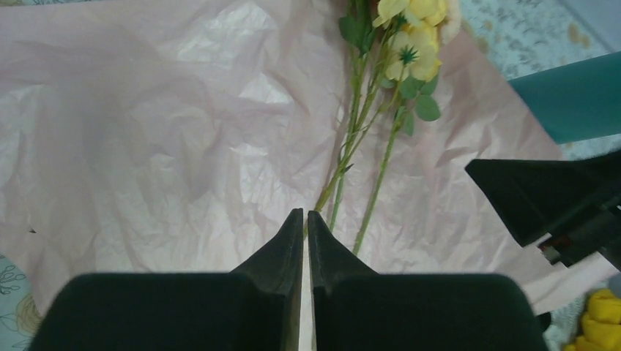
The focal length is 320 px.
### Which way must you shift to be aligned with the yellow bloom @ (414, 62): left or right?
right

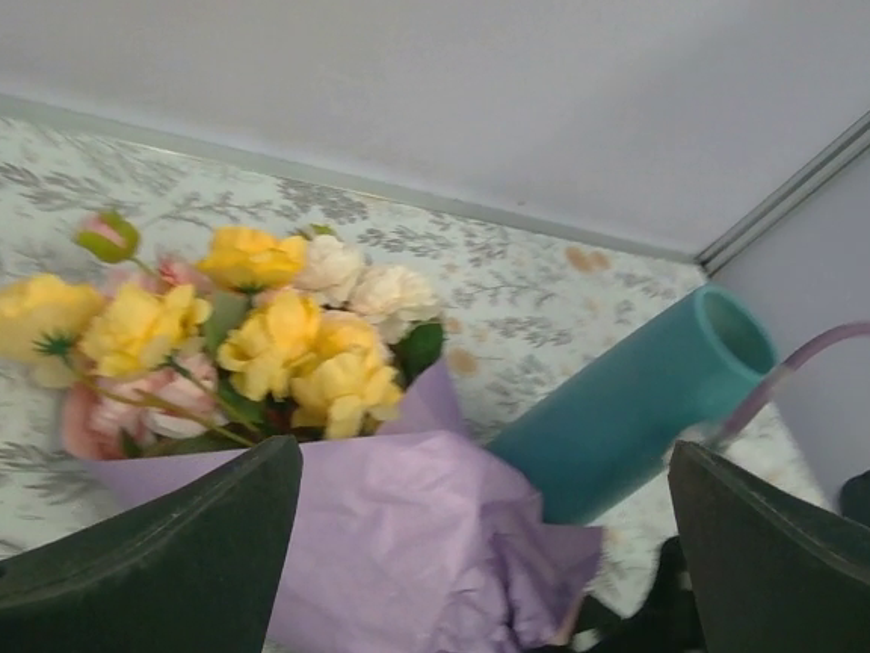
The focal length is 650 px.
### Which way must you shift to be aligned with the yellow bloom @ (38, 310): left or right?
left

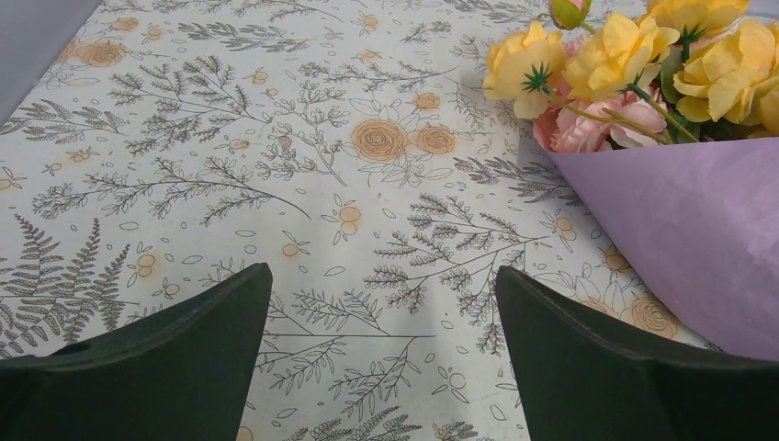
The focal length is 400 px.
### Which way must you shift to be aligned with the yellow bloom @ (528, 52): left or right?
right

